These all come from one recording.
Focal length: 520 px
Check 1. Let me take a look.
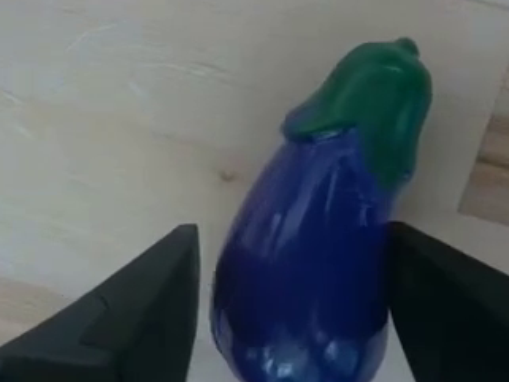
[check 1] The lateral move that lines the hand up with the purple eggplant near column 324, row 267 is 0.4 centimeters right.
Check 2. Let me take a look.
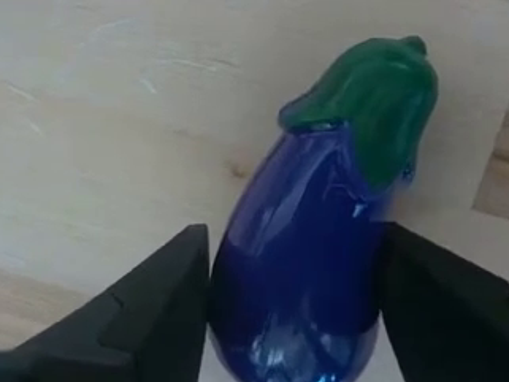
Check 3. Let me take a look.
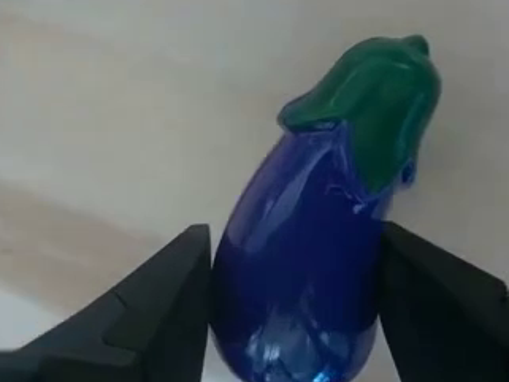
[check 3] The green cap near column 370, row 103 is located 3.7 centimeters from the end effector's fingertips.
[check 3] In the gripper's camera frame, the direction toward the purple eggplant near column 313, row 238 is up.
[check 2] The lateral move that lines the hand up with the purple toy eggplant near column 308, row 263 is 0.1 centimeters right.
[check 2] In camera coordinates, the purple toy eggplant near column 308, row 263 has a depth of 9.0 centimeters.
